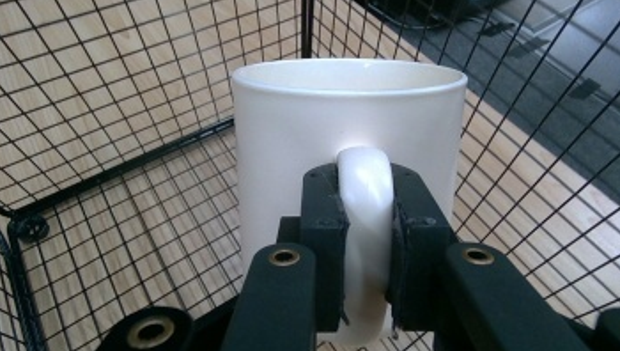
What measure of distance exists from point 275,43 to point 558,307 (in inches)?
10.93

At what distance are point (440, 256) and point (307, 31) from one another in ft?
0.679

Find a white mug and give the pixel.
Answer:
(342, 162)

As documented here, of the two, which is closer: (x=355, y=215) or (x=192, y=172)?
(x=355, y=215)

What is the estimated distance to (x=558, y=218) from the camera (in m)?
0.232

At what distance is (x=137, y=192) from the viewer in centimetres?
23.6

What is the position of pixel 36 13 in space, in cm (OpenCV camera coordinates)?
(-23.2, -13.8, 33.5)

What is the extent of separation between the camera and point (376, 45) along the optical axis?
1.089ft

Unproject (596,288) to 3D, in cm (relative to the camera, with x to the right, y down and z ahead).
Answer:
(16.1, 6.3, 20.9)

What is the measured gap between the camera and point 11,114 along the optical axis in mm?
272

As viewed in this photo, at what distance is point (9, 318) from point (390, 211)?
0.211m

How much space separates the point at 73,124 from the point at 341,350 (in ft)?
0.743

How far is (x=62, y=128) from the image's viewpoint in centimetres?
26.6

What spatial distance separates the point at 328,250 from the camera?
73 mm

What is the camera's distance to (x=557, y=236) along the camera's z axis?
0.738ft

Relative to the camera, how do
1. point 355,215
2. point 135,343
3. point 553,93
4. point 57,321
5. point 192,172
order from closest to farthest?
point 135,343, point 355,215, point 57,321, point 192,172, point 553,93

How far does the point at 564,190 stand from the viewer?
0.245 meters

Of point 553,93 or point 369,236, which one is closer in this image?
point 369,236
